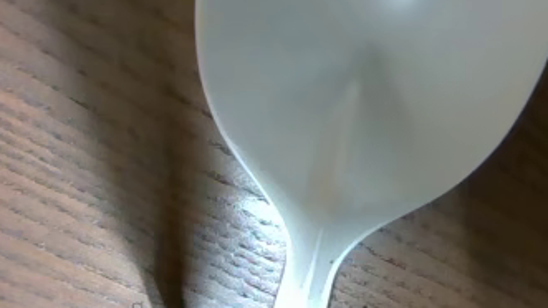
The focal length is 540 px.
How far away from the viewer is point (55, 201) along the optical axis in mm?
91

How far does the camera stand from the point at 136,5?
0.232ft

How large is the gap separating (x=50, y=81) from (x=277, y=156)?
32 mm

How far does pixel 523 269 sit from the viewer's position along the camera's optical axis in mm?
81

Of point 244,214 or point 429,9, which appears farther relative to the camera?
point 244,214

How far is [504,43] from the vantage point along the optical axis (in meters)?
0.063

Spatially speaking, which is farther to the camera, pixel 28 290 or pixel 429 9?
pixel 28 290

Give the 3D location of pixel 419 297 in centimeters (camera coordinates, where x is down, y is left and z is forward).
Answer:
(2.4, -2.5, 8.9)

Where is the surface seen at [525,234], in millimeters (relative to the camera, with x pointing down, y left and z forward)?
(12, -39, 78)

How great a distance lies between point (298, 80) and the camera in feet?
0.236

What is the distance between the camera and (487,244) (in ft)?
0.263

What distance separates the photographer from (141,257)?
0.095 metres

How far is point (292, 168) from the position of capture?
0.079 metres

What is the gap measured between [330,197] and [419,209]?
0.014 m

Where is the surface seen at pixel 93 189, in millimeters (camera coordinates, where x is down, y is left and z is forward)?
(5, 27, 89)

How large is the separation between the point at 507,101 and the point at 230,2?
0.123 feet

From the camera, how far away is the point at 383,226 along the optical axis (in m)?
0.082

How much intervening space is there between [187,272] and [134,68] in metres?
0.037

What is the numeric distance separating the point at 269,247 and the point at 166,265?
19 millimetres
